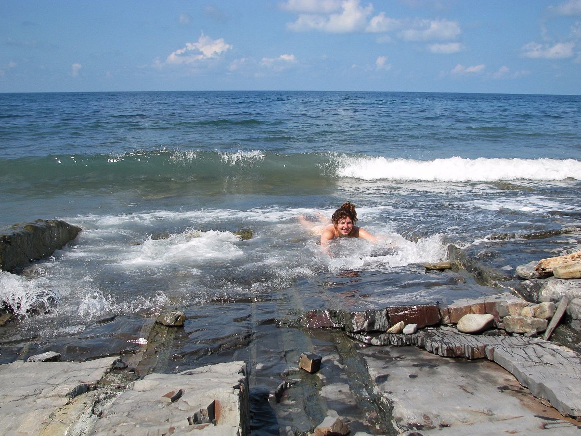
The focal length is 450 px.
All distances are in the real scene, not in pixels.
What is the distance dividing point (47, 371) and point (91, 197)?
8.58 m

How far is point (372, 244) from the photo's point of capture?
6.50m

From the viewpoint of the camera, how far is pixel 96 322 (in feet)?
13.7

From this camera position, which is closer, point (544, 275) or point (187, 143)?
point (544, 275)

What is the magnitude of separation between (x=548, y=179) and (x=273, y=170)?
814cm

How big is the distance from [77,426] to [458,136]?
68.6 feet

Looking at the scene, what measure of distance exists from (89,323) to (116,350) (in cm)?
71

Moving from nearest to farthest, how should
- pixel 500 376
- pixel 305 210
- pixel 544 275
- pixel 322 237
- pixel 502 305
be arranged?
1. pixel 500 376
2. pixel 502 305
3. pixel 544 275
4. pixel 322 237
5. pixel 305 210

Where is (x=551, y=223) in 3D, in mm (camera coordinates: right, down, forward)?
(4152, 84, 7102)

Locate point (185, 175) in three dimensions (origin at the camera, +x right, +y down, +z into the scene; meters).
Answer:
(-3.17, -1.28, 13.59)

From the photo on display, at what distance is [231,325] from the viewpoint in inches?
154

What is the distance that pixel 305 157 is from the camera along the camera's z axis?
609 inches

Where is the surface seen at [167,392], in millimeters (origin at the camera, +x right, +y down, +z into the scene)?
(-645, 915, 2358)

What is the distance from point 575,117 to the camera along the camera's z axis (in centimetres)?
2945

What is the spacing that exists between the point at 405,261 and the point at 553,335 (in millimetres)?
2293

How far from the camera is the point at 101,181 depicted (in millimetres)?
12594

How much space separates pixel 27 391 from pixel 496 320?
3331 millimetres

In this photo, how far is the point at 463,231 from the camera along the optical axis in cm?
688

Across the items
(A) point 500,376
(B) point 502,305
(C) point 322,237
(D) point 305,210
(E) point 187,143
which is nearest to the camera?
(A) point 500,376

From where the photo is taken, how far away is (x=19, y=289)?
4630 mm

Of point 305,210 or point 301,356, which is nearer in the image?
point 301,356

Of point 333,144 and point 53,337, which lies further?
point 333,144

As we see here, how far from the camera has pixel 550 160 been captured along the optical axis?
14523 mm
